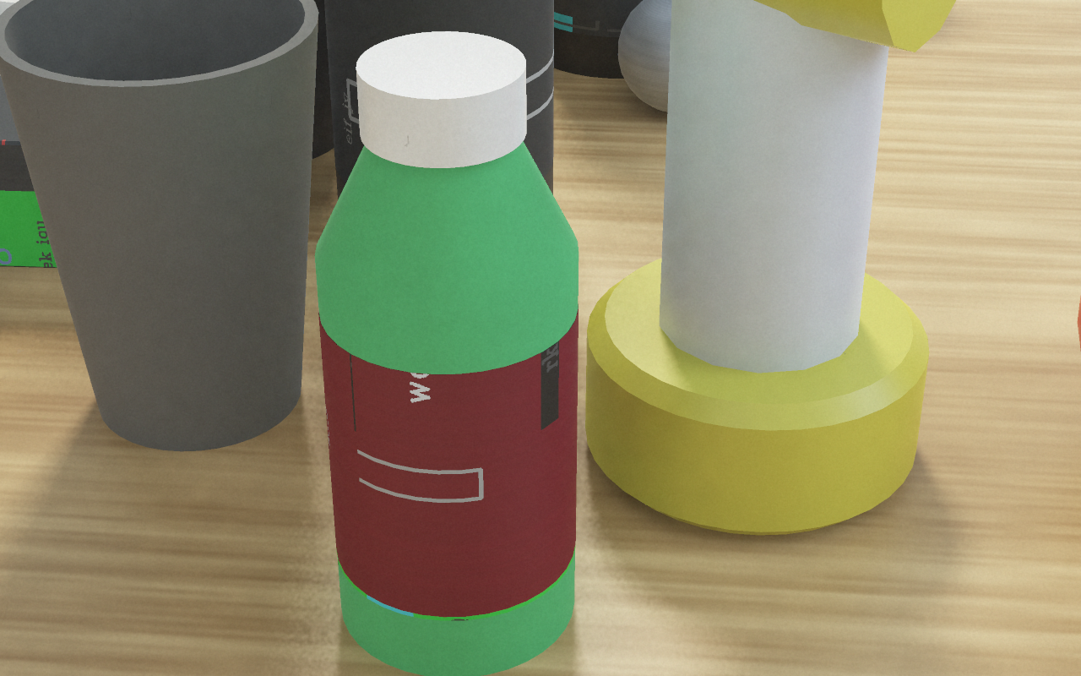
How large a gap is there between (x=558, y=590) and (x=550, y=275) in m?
0.074

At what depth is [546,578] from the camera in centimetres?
36.0

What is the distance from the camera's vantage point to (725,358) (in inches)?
15.53

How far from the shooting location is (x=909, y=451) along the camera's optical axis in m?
0.409

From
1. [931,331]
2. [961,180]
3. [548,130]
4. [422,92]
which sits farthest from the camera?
[961,180]

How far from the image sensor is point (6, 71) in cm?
38.2

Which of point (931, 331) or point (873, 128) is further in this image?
point (931, 331)

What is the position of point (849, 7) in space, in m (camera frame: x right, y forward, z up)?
(0.057, 0.337, 0.061)

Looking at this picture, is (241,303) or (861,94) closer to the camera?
(861,94)

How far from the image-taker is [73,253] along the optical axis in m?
0.402

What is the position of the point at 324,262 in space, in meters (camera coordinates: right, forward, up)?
(-0.039, 0.330, 0.014)

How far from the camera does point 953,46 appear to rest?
63.8 centimetres

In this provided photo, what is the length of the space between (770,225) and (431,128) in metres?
0.093

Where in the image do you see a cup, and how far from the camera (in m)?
(174, 200), 0.386 m

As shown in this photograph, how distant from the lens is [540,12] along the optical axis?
1.607 ft

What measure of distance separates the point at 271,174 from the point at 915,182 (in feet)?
0.754

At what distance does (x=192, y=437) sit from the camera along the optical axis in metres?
0.427

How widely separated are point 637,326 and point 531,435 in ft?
0.257
